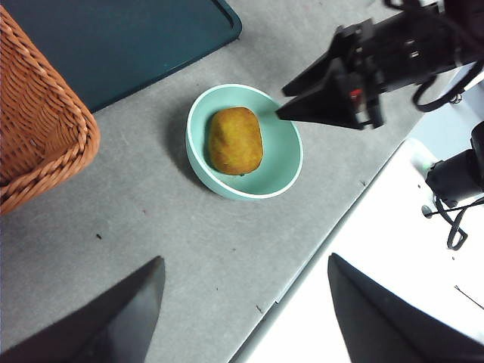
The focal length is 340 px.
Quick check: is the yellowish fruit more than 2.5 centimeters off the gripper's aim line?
nope

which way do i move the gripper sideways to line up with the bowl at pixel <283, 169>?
right

